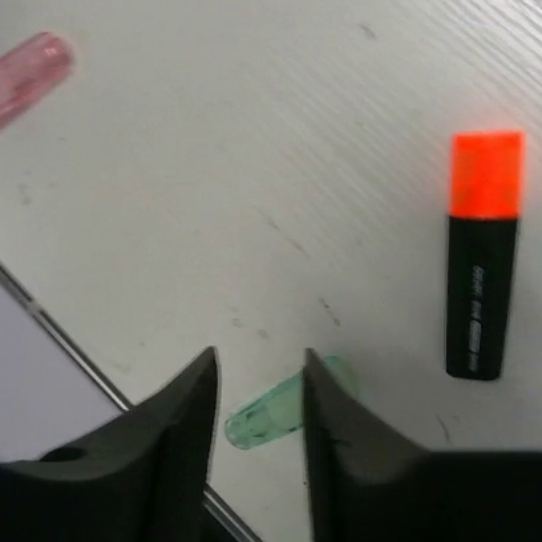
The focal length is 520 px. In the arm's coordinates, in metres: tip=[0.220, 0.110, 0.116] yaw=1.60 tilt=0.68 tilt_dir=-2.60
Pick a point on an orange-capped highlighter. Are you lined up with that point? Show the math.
Orange-capped highlighter: pixel (486, 158)
Spot straight below the gripper: (354, 271)
Gap right in the image ≈ 0.053 m
Gap up in the image ≈ 0.053 m
Image right, in the arm's axes = (cos(yaw), sin(yaw)) = (cos(1.60), sin(1.60)) = (-0.029, 1.000)
Image up, in the arm's axes = (-sin(yaw), cos(yaw)) = (-1.000, -0.029)
Move = gap right × image right + gap up × image up = 0.053 × (-0.029, 1.000) + 0.053 × (-1.000, -0.029) = (-0.055, 0.051) m
Goal = tip + move = (0.220, 0.110) + (-0.055, 0.051) = (0.165, 0.161) m
Distance to move = √((-0.055)² + 0.051²) = 0.075 m
Lined up (within 0.02 m)? 0.075 ≥ 0.02, so no
